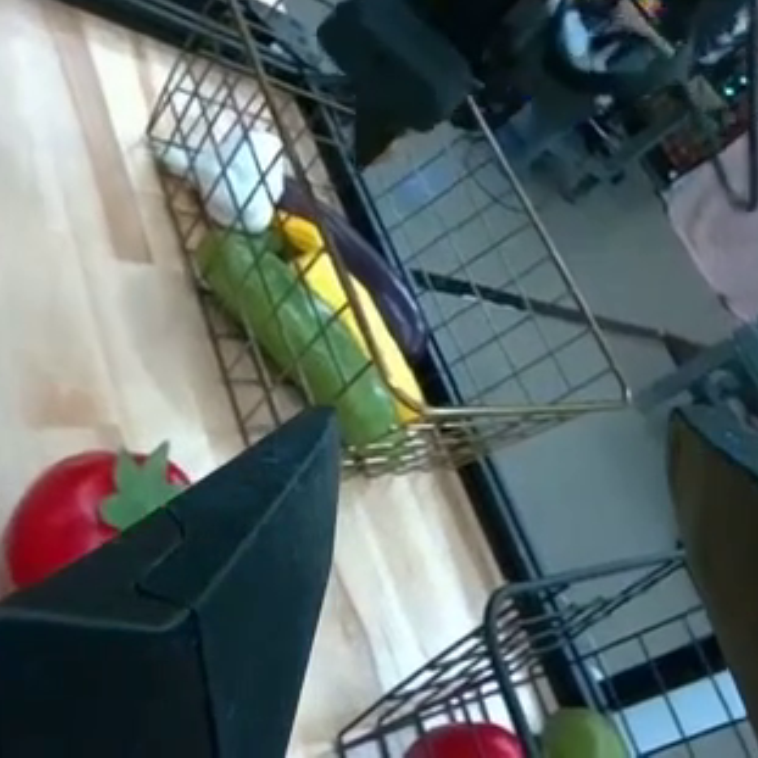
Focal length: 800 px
[request] If the arm was aimed at the green cucumber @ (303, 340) but stopped at the tomato @ (103, 488), on which side of its target did it miss, left or right?
A. left B. right
[reply] A. left
[request] In the camera view, does sliding the tomato @ (103, 488) away from the green cucumber mean moving it right or left?
A. right B. left
[reply] B. left
[request] If both were identical tools, which would look larger to this wrist camera, the green cucumber or the tomato @ (103, 488)?
A. the green cucumber B. the tomato
[reply] B. the tomato
